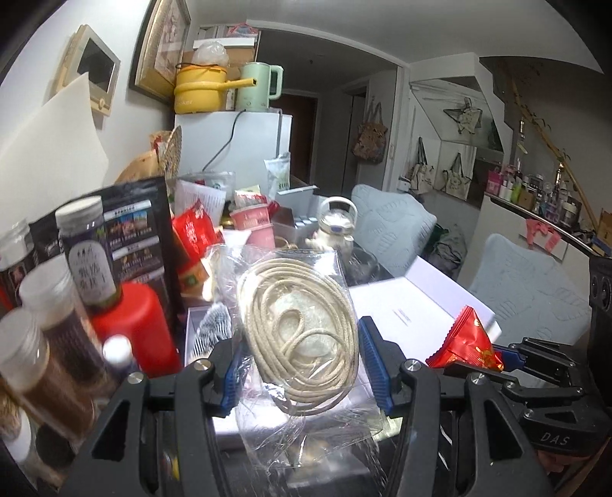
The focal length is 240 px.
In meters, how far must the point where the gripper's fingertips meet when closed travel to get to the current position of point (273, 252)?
0.042

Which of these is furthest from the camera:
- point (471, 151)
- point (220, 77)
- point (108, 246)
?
point (471, 151)

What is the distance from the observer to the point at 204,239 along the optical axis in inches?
17.79

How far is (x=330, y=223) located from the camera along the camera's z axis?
55.2 centimetres

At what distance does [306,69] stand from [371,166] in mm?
1454

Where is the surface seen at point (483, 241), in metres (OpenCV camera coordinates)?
(1.348, -0.131, 1.392)

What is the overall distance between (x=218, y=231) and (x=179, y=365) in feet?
0.939

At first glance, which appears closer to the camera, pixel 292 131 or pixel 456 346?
pixel 456 346

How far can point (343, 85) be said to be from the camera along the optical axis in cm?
258.1

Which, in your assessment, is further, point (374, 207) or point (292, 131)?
point (292, 131)

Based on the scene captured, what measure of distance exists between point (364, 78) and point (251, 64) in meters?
2.030

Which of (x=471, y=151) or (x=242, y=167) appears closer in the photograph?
(x=242, y=167)

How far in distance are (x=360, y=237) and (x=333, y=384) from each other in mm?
812

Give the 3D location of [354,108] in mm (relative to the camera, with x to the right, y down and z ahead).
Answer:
(684, -2052, 2688)

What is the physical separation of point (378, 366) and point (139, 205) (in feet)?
1.112

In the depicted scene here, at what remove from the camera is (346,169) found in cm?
306.7

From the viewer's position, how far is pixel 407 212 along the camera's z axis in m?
0.715

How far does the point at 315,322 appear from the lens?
114 mm

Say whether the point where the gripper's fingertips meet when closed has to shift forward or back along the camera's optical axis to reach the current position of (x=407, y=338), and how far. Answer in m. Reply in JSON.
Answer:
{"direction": "forward", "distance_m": 0.198}

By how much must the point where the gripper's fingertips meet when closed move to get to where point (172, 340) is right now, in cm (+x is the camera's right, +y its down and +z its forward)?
(-18.1, 7.8, 14.1)

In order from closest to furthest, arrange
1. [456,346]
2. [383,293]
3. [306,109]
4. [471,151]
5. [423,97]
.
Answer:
[456,346], [383,293], [423,97], [471,151], [306,109]

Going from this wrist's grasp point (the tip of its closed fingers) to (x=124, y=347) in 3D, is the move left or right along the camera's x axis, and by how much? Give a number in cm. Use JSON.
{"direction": "left", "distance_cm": 17.5}

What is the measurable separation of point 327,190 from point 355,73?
189.6 cm

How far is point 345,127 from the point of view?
2.930 m

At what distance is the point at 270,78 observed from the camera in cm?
82.0

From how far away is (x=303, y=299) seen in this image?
0.119 meters

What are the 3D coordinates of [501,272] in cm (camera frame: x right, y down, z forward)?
(58.0, 4.2, 51.3)
